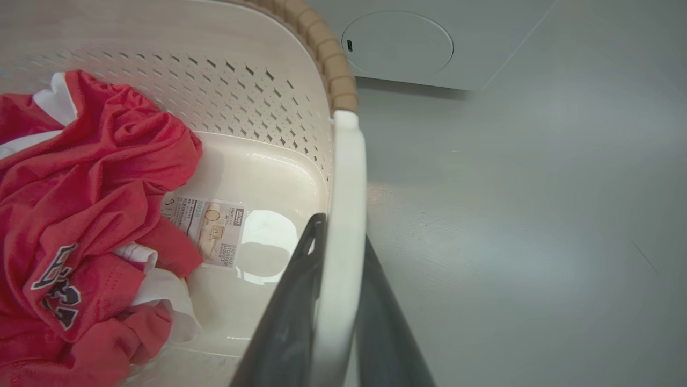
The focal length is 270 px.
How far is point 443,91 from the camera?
231 mm

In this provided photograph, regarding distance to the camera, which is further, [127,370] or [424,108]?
[424,108]

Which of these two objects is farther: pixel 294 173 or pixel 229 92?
pixel 294 173

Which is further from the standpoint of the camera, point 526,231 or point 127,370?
point 526,231

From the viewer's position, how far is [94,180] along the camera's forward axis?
16.2 cm

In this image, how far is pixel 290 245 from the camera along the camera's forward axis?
0.229 m

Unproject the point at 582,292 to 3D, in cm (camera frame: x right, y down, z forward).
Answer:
(18.6, 6.1, 20.0)

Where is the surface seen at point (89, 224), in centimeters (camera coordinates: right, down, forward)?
(-15.3, 0.6, 15.5)

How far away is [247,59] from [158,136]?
3.49 inches

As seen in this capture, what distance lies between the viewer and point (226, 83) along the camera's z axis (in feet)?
0.566

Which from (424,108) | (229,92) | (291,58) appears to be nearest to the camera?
(291,58)

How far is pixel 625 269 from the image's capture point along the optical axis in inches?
7.75

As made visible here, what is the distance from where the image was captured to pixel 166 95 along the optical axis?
0.635ft

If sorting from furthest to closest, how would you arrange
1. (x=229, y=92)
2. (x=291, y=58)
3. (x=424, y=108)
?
(x=424, y=108) > (x=229, y=92) > (x=291, y=58)

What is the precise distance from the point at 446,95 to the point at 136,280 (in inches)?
10.81

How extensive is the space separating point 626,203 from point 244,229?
0.316 meters

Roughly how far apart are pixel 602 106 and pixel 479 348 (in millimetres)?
225

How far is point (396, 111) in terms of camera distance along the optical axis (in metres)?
0.235

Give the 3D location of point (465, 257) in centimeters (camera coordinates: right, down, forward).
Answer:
(9.9, 3.5, 21.4)

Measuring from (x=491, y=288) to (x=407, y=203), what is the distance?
0.310ft

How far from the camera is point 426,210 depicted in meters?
0.222

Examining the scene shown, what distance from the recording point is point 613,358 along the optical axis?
0.190 m

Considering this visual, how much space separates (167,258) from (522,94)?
0.318 meters
